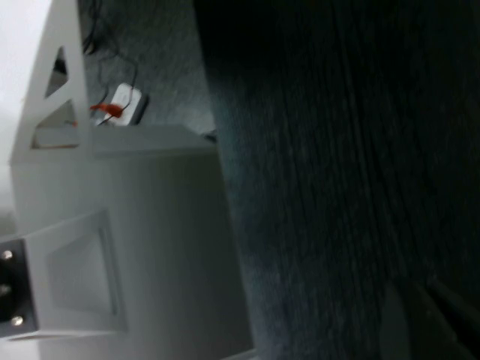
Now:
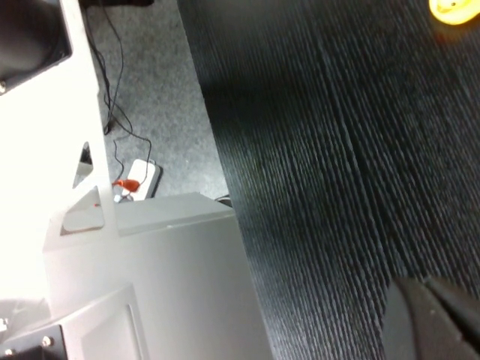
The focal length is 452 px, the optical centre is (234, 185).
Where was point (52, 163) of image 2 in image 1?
[24, 68]
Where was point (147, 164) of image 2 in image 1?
[132, 90]
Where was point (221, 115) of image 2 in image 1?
[213, 32]
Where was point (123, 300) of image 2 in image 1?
[95, 223]
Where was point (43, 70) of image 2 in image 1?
out of view
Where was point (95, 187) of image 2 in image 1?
[70, 101]
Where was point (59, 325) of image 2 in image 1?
[21, 239]
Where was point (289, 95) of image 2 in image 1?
[291, 15]
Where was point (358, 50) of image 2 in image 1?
out of view
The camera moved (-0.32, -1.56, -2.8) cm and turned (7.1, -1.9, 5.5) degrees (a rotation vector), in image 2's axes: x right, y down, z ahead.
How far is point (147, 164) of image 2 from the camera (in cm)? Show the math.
Match in image 1: (132, 90)
Lens distortion: small
With the camera's turn undone = (132, 90) rotated by (-7.1, 1.9, -5.5) degrees = (143, 157)
Shift in y = 157 - 164 = -7 px, too small to triangulate
Depth ≈ 129.9 cm
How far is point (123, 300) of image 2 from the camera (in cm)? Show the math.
Match in image 1: (95, 223)
Lens distortion: small
With the camera's turn undone = (95, 223) rotated by (-7.1, 1.9, -5.5) degrees = (116, 292)
Shift in y = 292 - 300 = -8 px, too small to triangulate
Depth ≈ 60.7 cm
